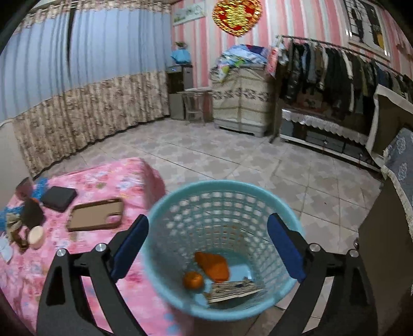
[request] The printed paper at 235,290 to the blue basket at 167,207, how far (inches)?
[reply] Straight line: 8.8in.
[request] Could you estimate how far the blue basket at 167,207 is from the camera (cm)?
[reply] 27.4cm or so.
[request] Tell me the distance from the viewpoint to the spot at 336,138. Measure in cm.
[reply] That's 135.5cm.
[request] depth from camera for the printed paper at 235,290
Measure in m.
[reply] About 0.254m from the camera.
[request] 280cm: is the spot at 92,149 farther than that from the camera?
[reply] no
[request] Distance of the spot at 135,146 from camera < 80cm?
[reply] no
